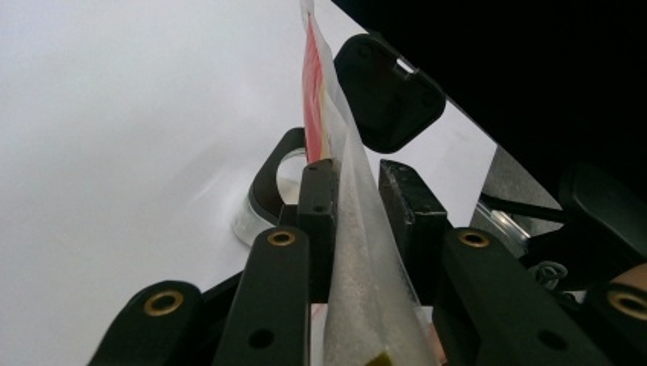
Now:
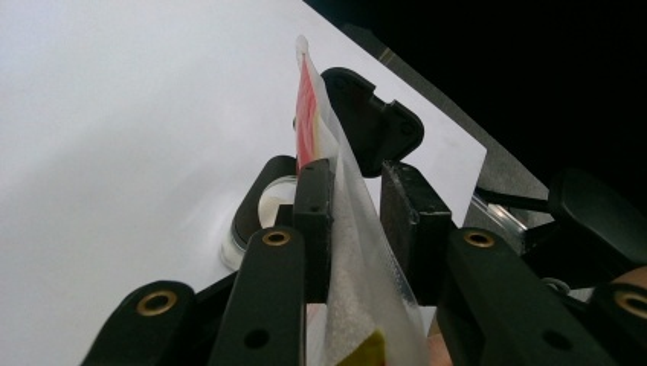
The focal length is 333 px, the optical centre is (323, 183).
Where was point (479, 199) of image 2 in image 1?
[482, 203]
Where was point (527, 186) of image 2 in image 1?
[531, 195]
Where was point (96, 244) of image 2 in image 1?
[112, 209]
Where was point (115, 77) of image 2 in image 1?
[136, 50]
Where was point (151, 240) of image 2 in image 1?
[166, 209]
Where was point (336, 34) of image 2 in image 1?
[351, 24]
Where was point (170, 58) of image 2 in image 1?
[189, 37]
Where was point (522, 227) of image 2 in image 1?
[525, 235]
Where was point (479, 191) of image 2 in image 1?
[483, 196]
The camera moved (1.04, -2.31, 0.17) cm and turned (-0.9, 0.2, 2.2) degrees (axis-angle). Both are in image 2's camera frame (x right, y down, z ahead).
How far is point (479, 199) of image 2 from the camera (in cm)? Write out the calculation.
Same point in image 1: (482, 203)
Lens distortion: small
With the camera's turn undone = (482, 203) rotated by (0.9, -0.2, -2.2) degrees = (481, 192)
Shift in y = 192 - 199 = -7 px, too small to triangulate
Depth by eye ~ 136.2 cm
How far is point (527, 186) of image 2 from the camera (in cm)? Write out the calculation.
Same point in image 1: (531, 195)
Lens distortion: small
With the camera's turn undone = (531, 195) rotated by (0.9, -0.2, -2.2) degrees = (530, 182)
Shift in y = 182 - 186 = -4 px, too small to triangulate
Depth by eye ~ 144.3 cm
